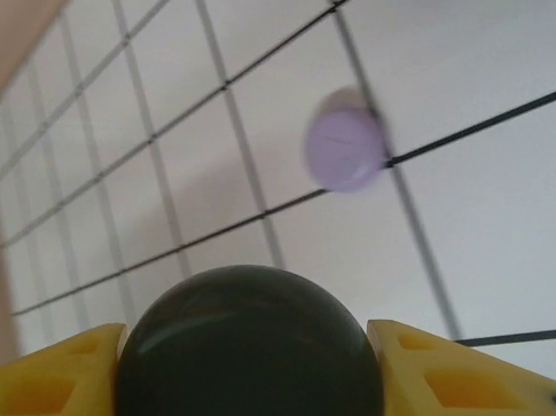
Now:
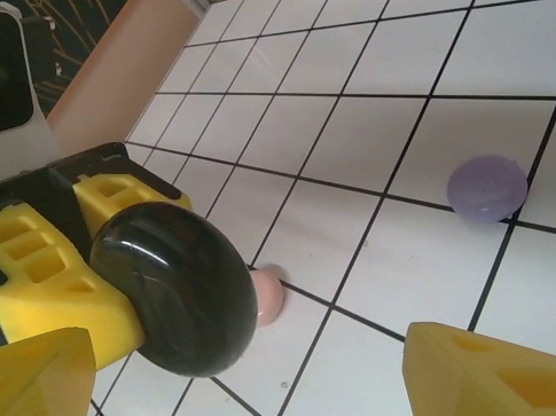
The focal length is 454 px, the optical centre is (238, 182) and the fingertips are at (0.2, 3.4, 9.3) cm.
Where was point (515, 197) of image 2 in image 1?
[373, 137]
